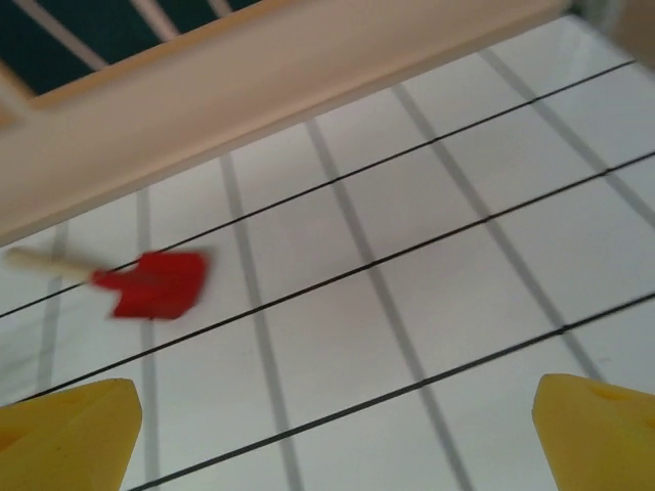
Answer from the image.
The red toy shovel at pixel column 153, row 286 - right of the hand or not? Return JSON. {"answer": false}
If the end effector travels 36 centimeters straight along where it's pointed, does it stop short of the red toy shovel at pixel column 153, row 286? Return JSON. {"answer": false}
